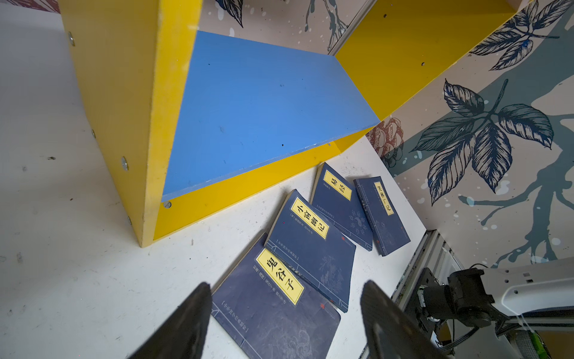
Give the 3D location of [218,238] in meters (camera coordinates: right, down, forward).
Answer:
(-0.103, 0.091, 0.310)

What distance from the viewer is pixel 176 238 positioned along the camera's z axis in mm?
280

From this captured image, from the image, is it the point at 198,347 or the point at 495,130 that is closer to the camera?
the point at 198,347

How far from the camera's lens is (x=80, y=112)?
28.7 cm

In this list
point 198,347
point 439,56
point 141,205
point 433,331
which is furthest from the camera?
point 433,331

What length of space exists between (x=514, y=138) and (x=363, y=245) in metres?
0.490

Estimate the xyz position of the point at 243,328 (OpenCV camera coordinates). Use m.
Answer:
(-0.056, 0.189, 0.266)

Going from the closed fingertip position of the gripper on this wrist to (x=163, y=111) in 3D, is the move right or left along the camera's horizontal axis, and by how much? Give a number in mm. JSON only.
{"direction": "left", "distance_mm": 53}

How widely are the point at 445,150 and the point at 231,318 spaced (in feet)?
2.409

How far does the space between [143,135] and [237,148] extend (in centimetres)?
12.2

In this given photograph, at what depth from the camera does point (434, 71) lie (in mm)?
400

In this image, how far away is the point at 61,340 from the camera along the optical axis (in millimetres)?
193

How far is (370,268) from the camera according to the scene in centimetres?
45.7

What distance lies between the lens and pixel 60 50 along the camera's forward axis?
310 millimetres

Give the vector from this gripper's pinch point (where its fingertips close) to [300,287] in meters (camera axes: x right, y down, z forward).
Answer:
(0.025, 0.123, 0.240)

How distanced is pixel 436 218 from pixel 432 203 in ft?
0.177

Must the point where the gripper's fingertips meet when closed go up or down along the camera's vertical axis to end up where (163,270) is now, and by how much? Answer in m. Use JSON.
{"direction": "down", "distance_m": 0.063}

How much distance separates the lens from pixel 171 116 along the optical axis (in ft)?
0.307

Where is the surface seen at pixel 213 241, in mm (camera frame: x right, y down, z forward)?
(-109, 94, 305)

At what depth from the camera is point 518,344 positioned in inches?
24.23

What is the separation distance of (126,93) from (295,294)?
325 millimetres

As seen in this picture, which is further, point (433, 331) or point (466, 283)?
point (433, 331)

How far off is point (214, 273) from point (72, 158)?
0.755 ft

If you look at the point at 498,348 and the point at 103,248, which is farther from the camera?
the point at 498,348

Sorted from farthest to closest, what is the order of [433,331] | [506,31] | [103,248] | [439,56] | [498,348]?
[498,348] > [506,31] > [433,331] > [439,56] > [103,248]

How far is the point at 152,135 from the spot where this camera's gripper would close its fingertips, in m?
0.093

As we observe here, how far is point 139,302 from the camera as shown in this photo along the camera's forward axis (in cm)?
23.2
